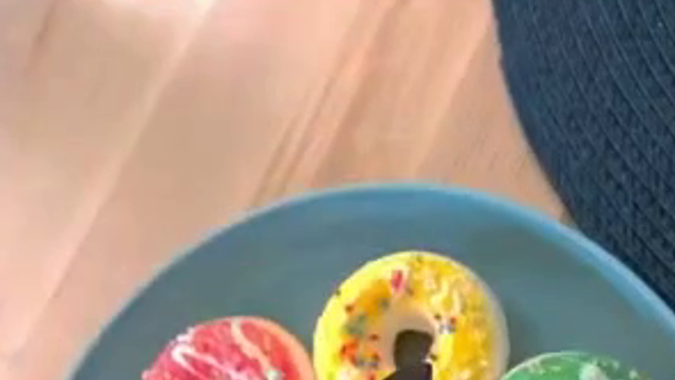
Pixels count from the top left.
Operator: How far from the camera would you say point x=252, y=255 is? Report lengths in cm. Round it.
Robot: 22 cm.
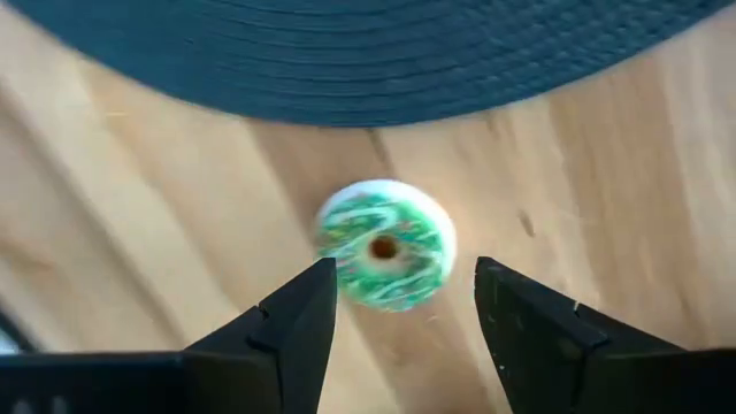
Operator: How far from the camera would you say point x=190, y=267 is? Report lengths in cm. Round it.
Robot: 16 cm.
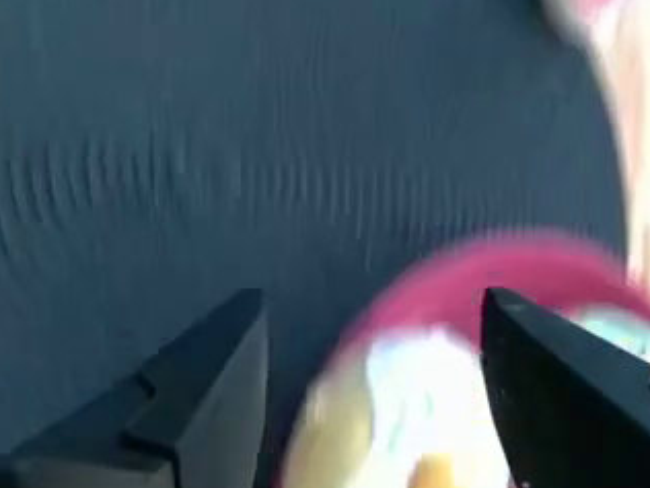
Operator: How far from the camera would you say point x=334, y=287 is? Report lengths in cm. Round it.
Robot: 23 cm.
